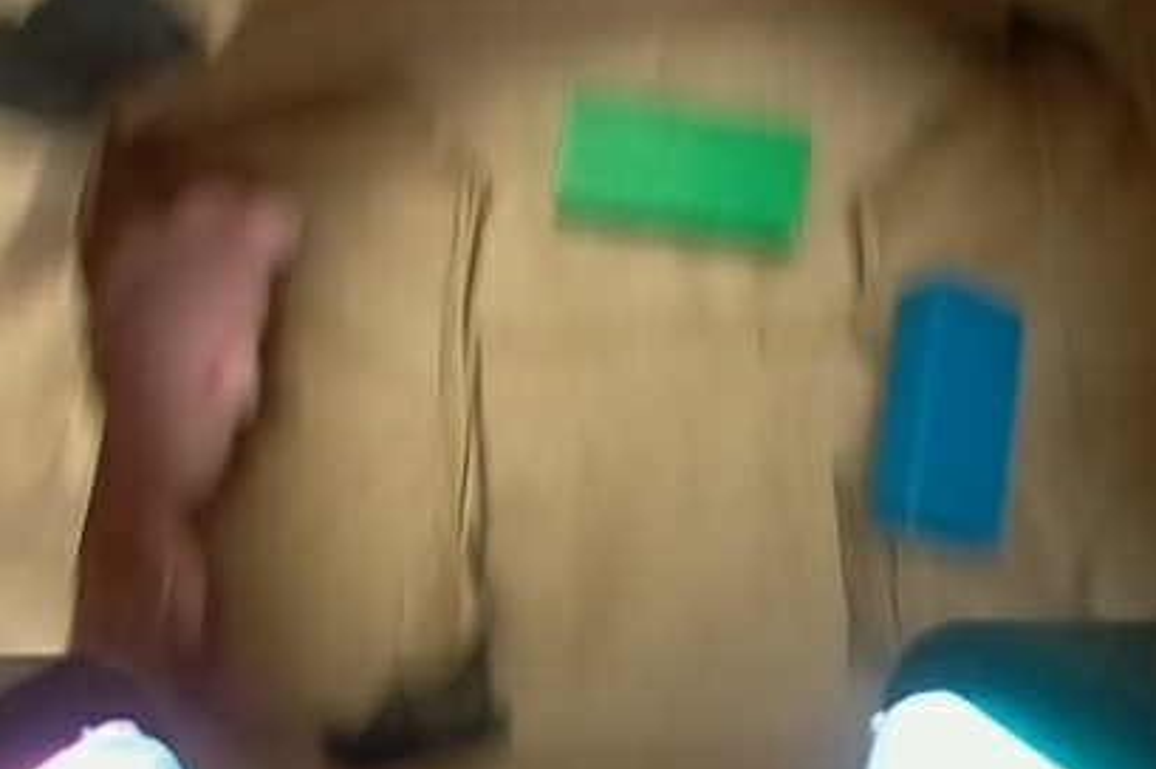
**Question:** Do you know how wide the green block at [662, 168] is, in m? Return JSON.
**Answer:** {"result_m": 0.032}

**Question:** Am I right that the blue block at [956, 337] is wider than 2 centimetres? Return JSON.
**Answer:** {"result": true}

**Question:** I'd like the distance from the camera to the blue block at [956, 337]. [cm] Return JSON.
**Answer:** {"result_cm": 21.8}

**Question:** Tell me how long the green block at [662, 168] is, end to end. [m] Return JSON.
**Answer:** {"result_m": 0.062}

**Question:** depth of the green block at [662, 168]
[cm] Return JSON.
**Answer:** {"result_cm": 23.2}

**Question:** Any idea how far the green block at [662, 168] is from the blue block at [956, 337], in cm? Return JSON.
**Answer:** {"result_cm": 8.1}

